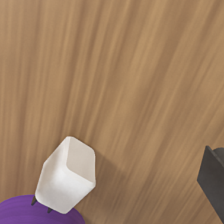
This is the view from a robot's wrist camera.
point [160, 201] distance from lens: 184 mm
camera range to the charger at [66, 176]: 115 mm
estimated 3D distance, point [160, 201] to the charger at [66, 176]: 102 mm
depth order point [67, 218] vs point [144, 62] - farther: point [67, 218]
point [141, 115] depth (from camera): 142 mm
depth reading for point [28, 56]: 117 mm
point [168, 182] observed depth: 174 mm
point [108, 24] camera range: 114 mm
